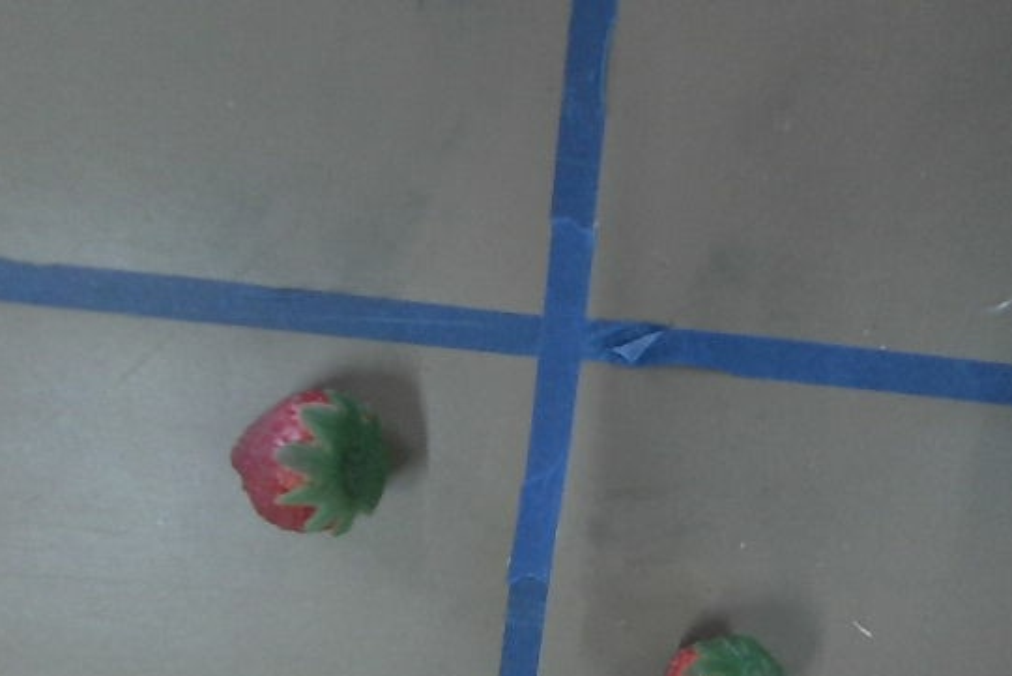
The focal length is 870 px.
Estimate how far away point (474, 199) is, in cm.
19.4
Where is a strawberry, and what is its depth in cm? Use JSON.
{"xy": [309, 463], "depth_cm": 18.1}
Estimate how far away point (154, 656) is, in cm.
22.3
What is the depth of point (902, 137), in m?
0.19
